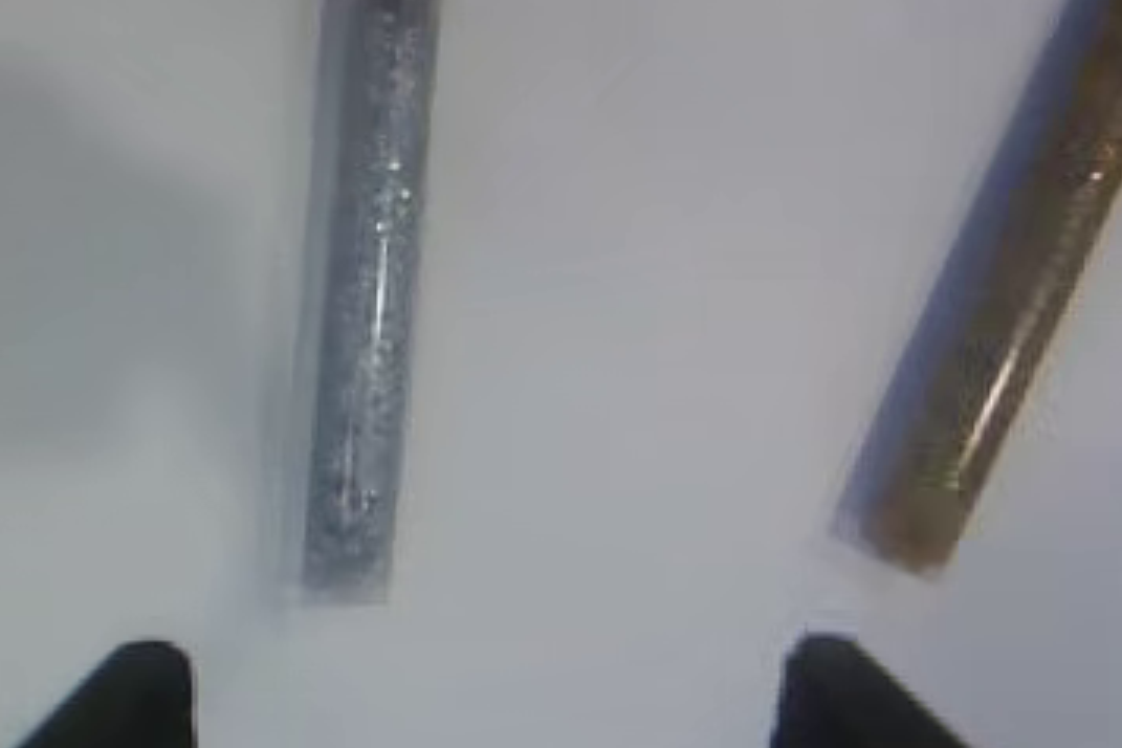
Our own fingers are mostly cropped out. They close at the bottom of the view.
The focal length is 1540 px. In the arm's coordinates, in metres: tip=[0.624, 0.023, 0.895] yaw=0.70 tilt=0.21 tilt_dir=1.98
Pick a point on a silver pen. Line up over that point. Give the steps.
Silver pen: pixel (381, 171)
Spot straight below the gripper: (427, 404)
Gap right in the picture ≈ -0.007 m
Gap up in the picture ≈ 0.037 m
Picture right, in the arm's axes = (cos(yaw), sin(yaw)) = (cos(0.70), sin(0.70)) = (0.765, 0.644)
Picture up, in the arm's axes = (-sin(yaw), cos(yaw)) = (-0.644, 0.765)
Move = gap right * picture right + gap up * picture up = -0.007 * (0.765, 0.644) + 0.037 * (-0.644, 0.765) = (-0.029, 0.024) m
Goal = tip + move = (0.624, 0.023) + (-0.029, 0.024) = (0.595, 0.047) m
Length of the move = sqrt((-0.029)^2 + 0.024^2) = 0.038 m
Lined up before the move (within 0.02 m)? 0.038 >= 0.02, so no
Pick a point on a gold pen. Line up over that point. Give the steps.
Gold pen: pixel (1063, 187)
Spot straight below the gripper: (427, 404)
Gap right in the picture ≈ 0.099 m
Gap up in the picture ≈ 0.035 m
Picture right, in the arm's axes = (cos(yaw), sin(yaw)) = (cos(0.70), sin(0.70)) = (0.765, 0.644)
Picture up, in the arm's axes = (-sin(yaw), cos(yaw)) = (-0.644, 0.765)
Move = gap right * picture right + gap up * picture up = 0.099 * (0.765, 0.644) + 0.035 * (-0.644, 0.765) = (0.053, 0.091) m
Goal = tip + move = (0.624, 0.023) + (0.053, 0.091) = (0.677, 0.114) m
Length of the move = sqrt(0.053^2 + 0.091^2) = 0.105 m
Lined up before the move (within 0.02 m)? 0.105 >= 0.02, so no
